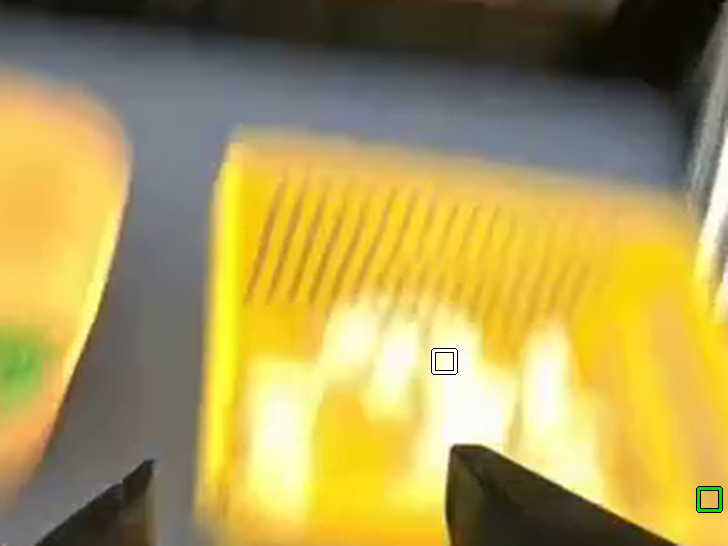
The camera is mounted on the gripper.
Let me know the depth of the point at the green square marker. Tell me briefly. Looks like 244 mm.
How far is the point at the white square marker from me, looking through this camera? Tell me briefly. 287 mm, roughly.
